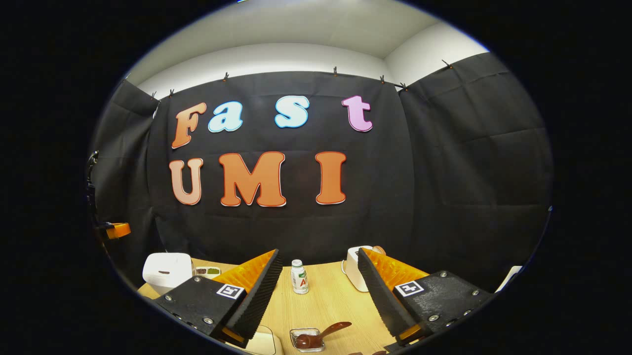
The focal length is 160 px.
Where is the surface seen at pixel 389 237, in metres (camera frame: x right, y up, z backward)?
(0.459, -0.409, -0.877)

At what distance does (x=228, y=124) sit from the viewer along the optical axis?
75.7 centimetres

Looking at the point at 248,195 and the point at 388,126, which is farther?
the point at 388,126

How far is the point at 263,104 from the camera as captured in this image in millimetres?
786

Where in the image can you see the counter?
(331,301)

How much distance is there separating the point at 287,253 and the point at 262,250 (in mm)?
145

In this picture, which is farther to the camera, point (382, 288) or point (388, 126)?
point (388, 126)

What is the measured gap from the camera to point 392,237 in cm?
87.8

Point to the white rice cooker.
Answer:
[167, 270]

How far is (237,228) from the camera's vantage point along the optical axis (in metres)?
0.763

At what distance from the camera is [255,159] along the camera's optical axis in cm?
77.5

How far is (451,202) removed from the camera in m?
0.597

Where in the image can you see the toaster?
(354,268)

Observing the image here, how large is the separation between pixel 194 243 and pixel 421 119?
5.845 feet

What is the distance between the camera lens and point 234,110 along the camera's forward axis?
0.761m

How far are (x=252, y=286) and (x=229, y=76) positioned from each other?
1328 mm

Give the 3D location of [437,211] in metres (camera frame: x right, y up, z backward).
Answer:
(0.673, -0.196, -0.689)

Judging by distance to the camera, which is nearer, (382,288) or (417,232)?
(382,288)

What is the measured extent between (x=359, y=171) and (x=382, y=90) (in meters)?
0.738

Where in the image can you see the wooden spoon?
(323, 334)

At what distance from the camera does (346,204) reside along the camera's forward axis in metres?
0.850

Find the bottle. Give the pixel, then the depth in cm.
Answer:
(298,276), 47.2 cm
